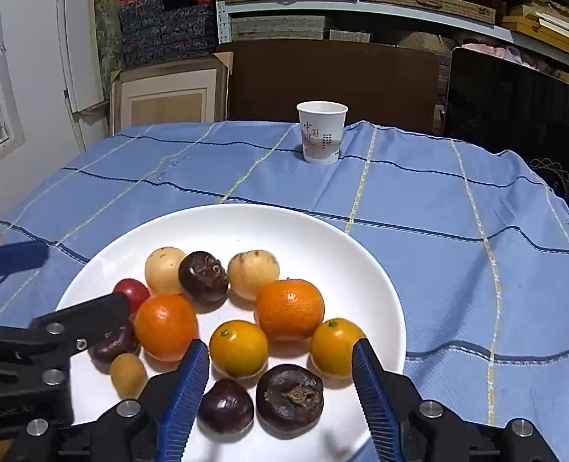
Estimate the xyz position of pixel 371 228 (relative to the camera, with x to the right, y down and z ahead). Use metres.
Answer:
(0.094, -0.003, 0.346)

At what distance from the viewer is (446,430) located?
62 mm

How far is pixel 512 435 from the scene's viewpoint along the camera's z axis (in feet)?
0.183

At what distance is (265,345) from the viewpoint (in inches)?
7.18

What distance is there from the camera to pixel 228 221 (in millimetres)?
304

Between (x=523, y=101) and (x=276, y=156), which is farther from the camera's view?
(x=523, y=101)

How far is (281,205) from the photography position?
38.8cm

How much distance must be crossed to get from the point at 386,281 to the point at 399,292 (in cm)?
5.1

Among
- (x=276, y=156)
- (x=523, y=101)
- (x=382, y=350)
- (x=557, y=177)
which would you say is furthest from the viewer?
(x=557, y=177)

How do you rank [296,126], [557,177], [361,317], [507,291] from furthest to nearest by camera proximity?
[557,177] → [296,126] → [507,291] → [361,317]

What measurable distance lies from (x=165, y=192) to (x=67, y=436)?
1.269 feet

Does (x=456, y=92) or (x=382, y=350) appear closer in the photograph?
(x=382, y=350)

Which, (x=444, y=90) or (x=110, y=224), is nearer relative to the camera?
(x=110, y=224)

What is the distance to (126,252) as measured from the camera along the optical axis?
27.0 centimetres

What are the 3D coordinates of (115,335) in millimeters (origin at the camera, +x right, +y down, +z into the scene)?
(-117, 70, 196)

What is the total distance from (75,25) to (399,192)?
159.8 cm

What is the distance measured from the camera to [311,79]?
46.99 inches

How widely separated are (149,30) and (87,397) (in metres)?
1.681

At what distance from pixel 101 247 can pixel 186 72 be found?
1.188 m

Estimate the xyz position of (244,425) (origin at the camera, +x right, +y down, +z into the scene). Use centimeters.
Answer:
(-2.2, 10.5, 15.4)

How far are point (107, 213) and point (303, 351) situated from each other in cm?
31.7

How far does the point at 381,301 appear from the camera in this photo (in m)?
0.220

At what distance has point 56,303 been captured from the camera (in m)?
0.256
